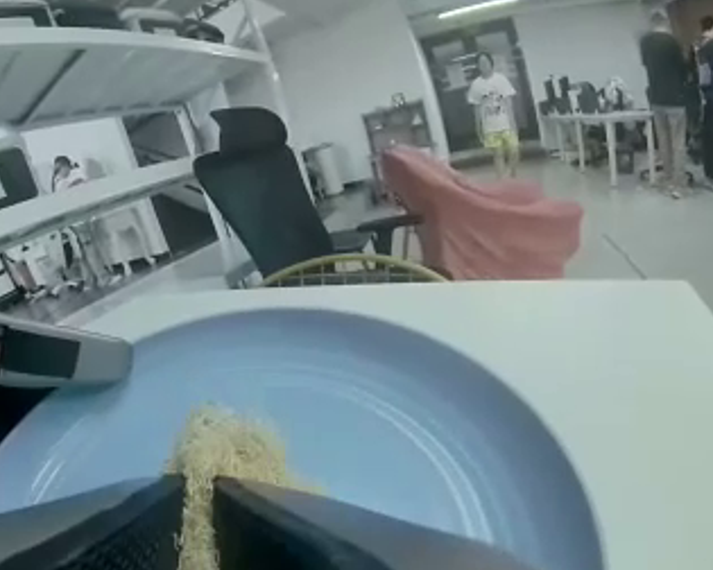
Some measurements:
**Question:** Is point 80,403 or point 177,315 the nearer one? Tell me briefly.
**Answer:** In the depth comparison of point 80,403 and point 177,315, the closer one is point 80,403.

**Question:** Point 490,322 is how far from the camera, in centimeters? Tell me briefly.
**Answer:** Point 490,322 lies at roughly 31.0 centimeters from the camera.

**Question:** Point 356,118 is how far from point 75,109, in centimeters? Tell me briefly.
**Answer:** The actual distance between point 75,109 and point 356,118 is close to 451.3 centimeters.

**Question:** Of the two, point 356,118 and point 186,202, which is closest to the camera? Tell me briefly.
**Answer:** Looking at point 356,118 and point 186,202, the camera sits closer to point 186,202.

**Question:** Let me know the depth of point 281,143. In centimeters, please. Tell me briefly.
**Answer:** Seen from the camera, point 281,143 lies at a depth of 117.7 centimeters.

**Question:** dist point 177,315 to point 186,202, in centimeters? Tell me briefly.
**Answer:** The 3D distance between point 177,315 and point 186,202 comes to 411.5 centimeters.

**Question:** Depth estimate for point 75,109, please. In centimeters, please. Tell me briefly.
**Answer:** The distance from the camera to point 75,109 is 98.8 centimeters.

